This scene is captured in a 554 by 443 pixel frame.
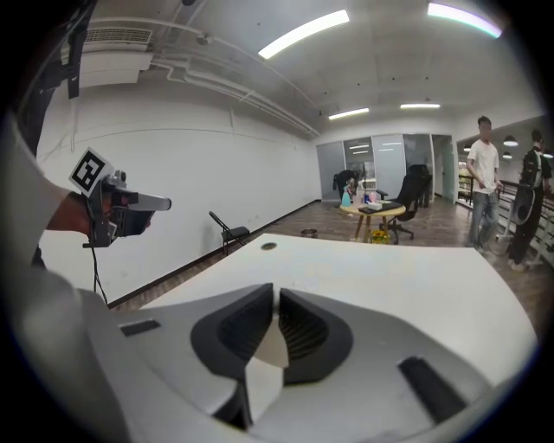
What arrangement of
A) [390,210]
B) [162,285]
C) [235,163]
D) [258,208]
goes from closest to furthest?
[390,210], [162,285], [235,163], [258,208]

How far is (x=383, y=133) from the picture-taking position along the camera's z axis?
125.12 inches

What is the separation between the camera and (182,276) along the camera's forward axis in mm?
1559

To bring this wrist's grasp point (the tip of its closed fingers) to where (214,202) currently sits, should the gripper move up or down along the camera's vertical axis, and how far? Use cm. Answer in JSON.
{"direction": "up", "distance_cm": 34.5}

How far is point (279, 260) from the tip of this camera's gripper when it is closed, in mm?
320

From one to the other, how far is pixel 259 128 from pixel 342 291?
11.536 ft

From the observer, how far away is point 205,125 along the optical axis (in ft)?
5.88

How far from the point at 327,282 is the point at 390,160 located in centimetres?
531.3

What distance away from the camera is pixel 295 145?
4065mm

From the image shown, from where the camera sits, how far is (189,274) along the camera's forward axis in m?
1.60

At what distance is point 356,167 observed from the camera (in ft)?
13.68

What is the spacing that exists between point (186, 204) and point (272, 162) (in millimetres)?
2301

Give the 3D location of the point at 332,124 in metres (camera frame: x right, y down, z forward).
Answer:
(2.158, -3.669, 4.099)

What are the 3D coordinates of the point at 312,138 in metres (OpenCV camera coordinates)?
(1.469, -3.344, 4.767)

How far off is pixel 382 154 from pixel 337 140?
1708mm

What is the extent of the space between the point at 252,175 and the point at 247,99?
1.54 meters

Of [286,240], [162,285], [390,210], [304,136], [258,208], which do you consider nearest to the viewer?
[286,240]

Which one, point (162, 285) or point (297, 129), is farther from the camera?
point (297, 129)

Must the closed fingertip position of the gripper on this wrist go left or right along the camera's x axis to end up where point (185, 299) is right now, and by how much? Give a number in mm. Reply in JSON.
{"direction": "left", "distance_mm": 232}

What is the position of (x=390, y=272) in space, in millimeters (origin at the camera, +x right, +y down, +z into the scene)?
(294, 134, 258)

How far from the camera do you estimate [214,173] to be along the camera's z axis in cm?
204.1

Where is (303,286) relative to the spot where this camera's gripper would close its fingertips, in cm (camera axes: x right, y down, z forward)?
(7.2, 10.6, 18.2)

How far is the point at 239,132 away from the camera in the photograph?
2.35 m

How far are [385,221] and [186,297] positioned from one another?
1.49m

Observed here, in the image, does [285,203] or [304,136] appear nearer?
[285,203]

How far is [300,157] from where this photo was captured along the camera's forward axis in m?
4.38
